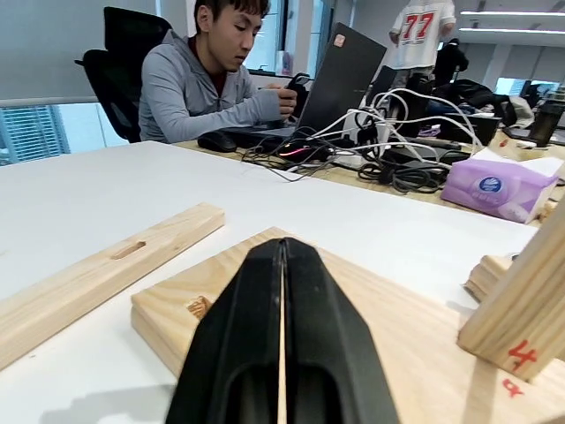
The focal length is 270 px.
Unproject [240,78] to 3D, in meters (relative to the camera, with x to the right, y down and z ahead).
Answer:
(-0.156, -0.555, 0.998)

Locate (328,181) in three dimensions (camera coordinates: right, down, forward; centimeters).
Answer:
(8.2, -8.1, 47.4)

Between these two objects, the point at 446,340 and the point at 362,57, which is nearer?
the point at 446,340

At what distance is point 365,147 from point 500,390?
1.707ft

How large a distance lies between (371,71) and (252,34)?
1.293 ft

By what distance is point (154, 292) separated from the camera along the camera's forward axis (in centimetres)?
17.3

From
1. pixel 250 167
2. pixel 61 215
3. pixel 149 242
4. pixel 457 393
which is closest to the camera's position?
pixel 457 393

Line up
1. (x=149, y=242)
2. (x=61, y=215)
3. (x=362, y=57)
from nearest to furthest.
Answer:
(x=149, y=242) < (x=61, y=215) < (x=362, y=57)

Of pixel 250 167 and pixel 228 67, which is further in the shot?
pixel 228 67

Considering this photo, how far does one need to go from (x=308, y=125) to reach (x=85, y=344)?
0.603 metres

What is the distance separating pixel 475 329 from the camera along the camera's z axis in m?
0.151

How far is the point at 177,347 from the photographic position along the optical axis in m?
0.139

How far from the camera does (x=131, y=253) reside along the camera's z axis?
222mm

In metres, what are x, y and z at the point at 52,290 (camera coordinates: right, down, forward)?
(-0.155, 0.042, 0.180)

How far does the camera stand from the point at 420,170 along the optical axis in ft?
1.667

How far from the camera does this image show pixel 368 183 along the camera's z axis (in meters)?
0.497

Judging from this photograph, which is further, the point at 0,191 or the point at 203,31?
the point at 203,31

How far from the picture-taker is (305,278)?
7.1cm

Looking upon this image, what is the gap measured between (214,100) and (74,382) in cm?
94.9

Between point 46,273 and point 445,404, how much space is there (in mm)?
290

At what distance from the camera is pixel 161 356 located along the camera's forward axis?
157mm

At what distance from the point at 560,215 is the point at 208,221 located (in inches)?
10.27

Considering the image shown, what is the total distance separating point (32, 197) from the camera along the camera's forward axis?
1.136 feet
